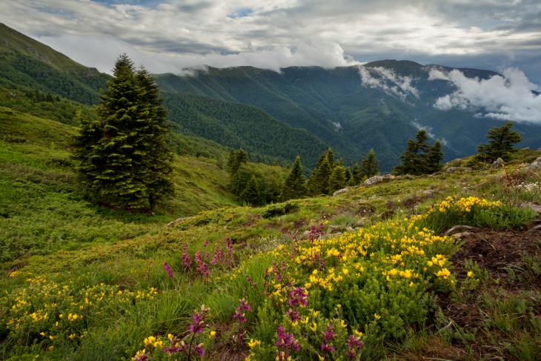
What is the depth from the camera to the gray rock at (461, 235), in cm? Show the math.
Edges: (452, 237), (471, 232)
True span parallel to the image plane ≈ 28.8 cm
Apparent span = √((471 − 452)² + (237 − 232)²) = 20 px
Focal length ≈ 220 px
Distance from the camera = focal length × true span ÷ apparent span = 220 × 28.8 ÷ 20 = 316.8 cm
